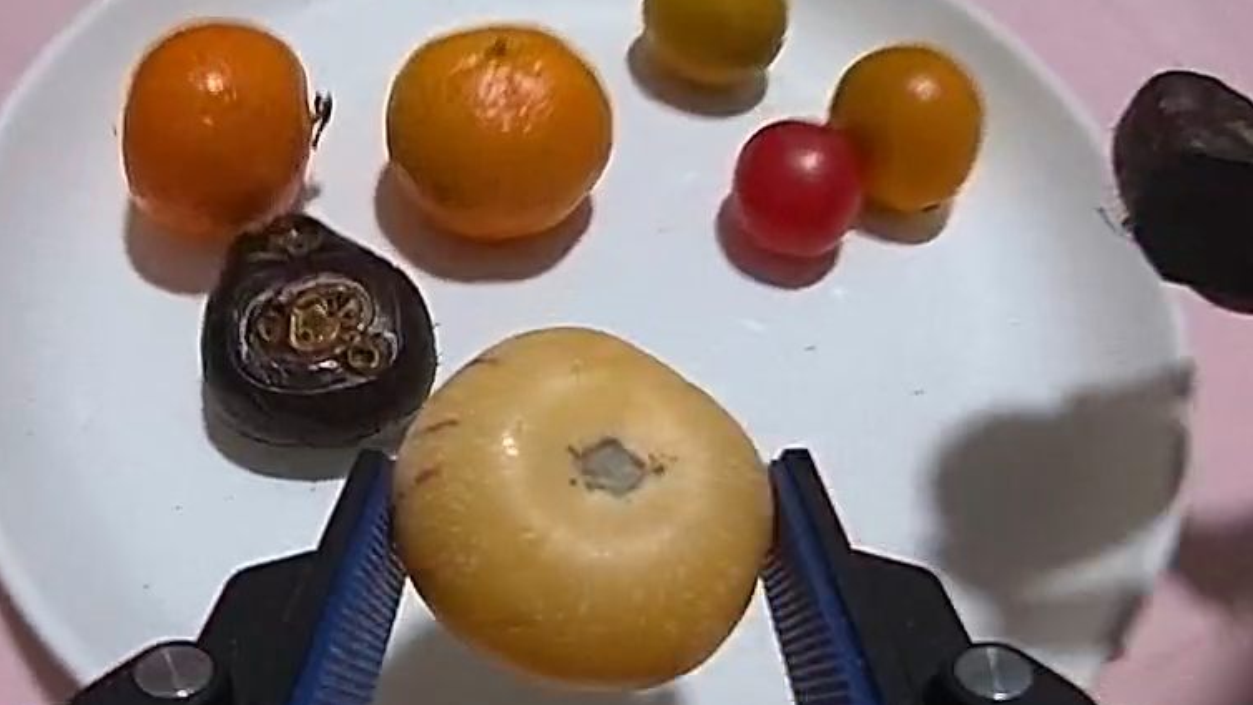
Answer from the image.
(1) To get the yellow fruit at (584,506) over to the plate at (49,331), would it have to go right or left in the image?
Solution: left
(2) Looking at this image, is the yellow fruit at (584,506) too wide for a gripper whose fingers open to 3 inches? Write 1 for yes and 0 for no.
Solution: 0
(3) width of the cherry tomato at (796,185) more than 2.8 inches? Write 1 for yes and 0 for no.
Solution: 0
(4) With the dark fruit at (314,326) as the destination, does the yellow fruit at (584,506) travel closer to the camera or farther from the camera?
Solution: farther
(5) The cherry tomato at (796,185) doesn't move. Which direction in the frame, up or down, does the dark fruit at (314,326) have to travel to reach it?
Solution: up
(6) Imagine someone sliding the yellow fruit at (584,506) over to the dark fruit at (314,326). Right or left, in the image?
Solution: left
